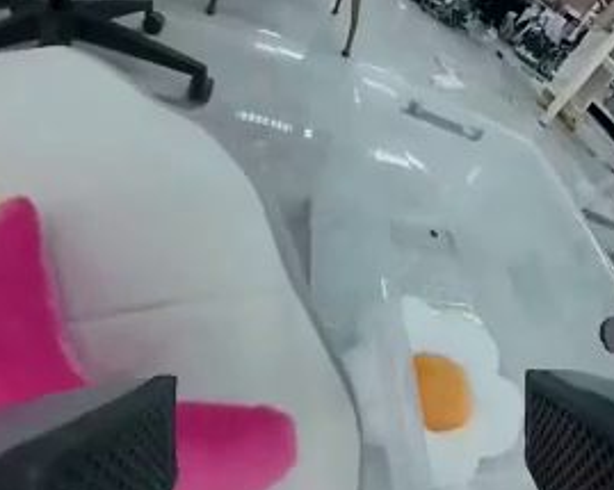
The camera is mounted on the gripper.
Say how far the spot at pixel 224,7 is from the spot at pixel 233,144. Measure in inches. around 32.4 in
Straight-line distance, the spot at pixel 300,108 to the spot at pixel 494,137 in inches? around 20.6 in
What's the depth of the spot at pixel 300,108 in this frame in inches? around 35.5 in
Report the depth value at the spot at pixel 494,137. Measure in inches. around 23.3 in
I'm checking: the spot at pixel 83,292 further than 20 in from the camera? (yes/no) no
